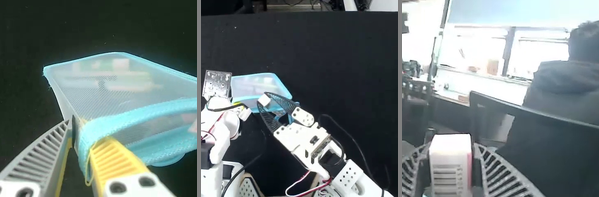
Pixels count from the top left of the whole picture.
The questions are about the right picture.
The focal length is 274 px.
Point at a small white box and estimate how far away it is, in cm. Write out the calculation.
Pixel: (451, 191)
Endpoints: (432, 193), (471, 192)
Apparent size = √((471 - 432)² + (193 - 192)²) = 39 px
True size ≈ 1.7 cm
Distance from the camera = focal length · true size / apparent size = 274 · 1.7 / 39 = 11.9 cm
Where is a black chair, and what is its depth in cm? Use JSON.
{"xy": [545, 155], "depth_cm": 67.3}
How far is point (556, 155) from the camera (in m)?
0.658
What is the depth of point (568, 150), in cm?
64.0
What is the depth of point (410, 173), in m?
0.106
